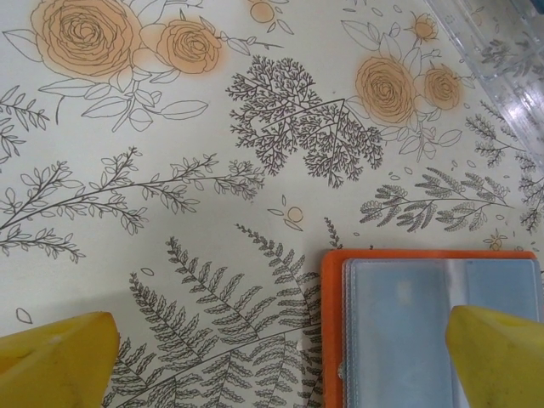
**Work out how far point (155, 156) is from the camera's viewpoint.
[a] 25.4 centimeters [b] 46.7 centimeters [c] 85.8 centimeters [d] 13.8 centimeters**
[d]

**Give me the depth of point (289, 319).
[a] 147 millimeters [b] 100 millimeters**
[a]

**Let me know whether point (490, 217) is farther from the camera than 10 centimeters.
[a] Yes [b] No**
[a]

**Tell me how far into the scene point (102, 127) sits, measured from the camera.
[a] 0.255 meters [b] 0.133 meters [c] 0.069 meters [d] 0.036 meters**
[b]

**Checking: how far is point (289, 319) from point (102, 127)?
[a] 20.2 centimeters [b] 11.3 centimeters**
[b]

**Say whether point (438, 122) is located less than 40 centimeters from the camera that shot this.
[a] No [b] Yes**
[b]

